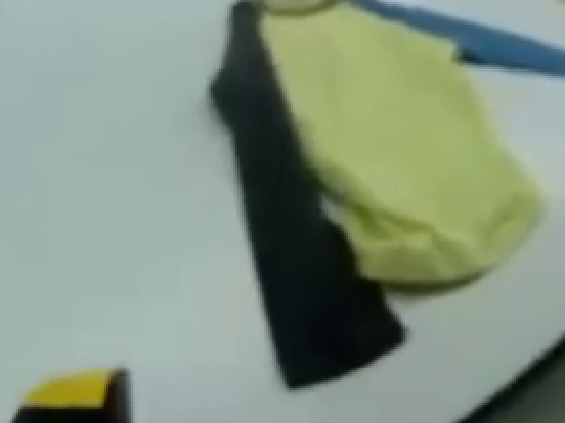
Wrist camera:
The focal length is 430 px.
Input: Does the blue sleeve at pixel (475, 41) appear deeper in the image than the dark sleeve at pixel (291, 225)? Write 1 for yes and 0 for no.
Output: 1
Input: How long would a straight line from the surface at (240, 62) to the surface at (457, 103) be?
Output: 0.23 metres
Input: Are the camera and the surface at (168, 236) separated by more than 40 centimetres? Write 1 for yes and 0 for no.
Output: 0
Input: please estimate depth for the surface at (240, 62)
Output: 0.40 metres
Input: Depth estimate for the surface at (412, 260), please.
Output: 0.28 metres
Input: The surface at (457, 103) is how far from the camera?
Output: 0.42 metres
